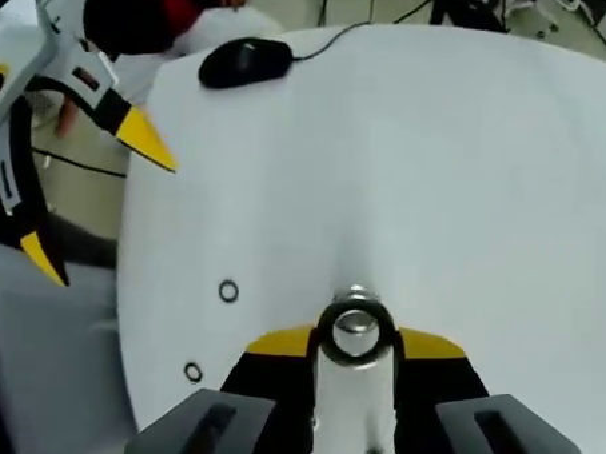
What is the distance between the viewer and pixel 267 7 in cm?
133.5

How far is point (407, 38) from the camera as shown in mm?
270

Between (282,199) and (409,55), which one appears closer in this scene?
(282,199)

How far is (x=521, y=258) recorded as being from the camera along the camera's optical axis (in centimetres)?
19.2

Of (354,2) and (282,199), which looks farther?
(354,2)

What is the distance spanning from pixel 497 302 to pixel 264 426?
0.710 feet

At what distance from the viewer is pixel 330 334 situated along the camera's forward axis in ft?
0.424

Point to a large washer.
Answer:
(355, 329)

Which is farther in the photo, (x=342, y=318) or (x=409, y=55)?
(x=409, y=55)

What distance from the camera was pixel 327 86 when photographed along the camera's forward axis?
0.868 feet

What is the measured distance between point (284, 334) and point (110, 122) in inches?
6.19

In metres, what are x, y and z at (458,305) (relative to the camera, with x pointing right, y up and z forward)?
(0.120, -0.064, 0.194)

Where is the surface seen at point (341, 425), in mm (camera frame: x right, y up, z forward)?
(23, -158, 184)

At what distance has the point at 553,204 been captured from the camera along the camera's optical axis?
7.71 inches

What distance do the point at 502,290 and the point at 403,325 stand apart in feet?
0.298

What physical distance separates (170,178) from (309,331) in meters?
0.230

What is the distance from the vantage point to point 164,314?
0.756 feet

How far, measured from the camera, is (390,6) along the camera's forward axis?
3.791 ft
